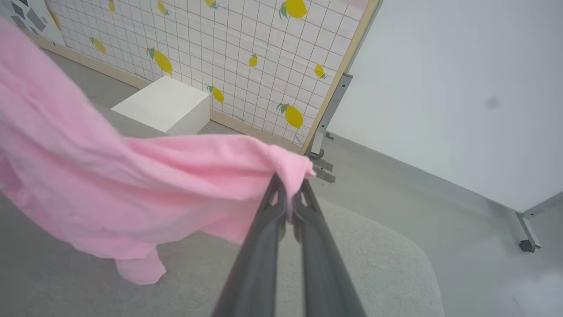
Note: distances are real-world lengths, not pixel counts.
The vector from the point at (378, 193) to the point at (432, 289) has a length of 25.0 inches.
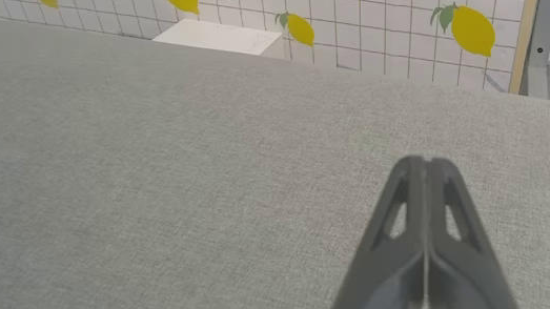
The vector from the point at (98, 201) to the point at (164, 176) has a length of 1.5 inches.
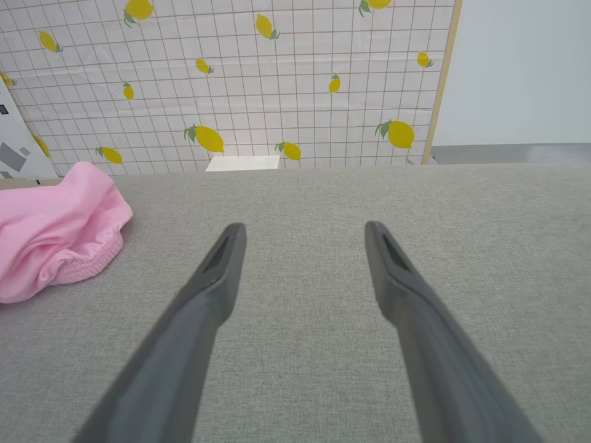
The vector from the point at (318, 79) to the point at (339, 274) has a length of 27.0 inches.
